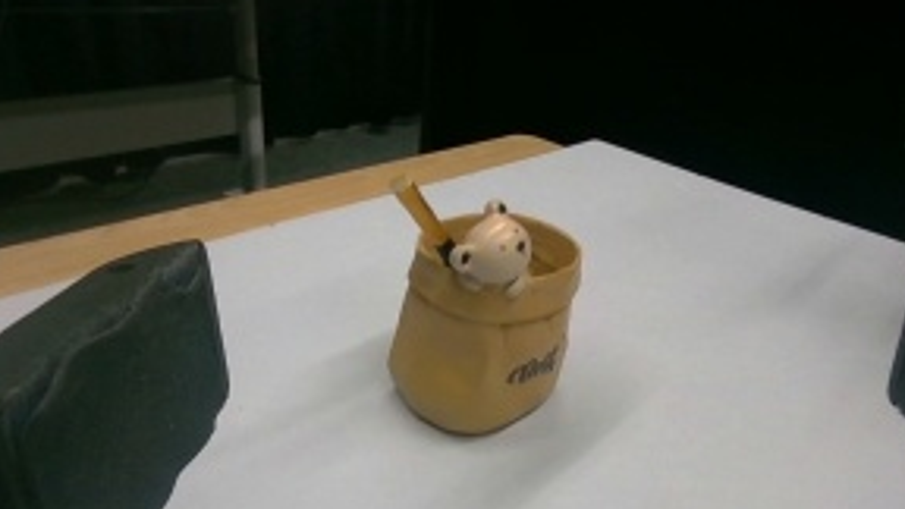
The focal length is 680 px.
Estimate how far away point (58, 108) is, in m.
1.462
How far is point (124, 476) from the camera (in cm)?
7.0
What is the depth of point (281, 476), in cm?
27.3
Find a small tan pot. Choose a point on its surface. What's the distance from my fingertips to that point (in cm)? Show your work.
Where the fingertips would meet: pixel (539, 269), depth ≈ 10.8 cm
Small tan pot: pixel (485, 334), depth ≈ 28.1 cm
Ahead = object depth - fingertip depth = 28.1 - 10.8 = 17.3 cm
Right of the fingertips ≈ -1.4 cm
Down from the fingertips ≈ 1.9 cm
Straight-line distance = √(ahead² + right² + down²) = √(17.3² + (-1.4)² + 1.9²) = 17.5 cm
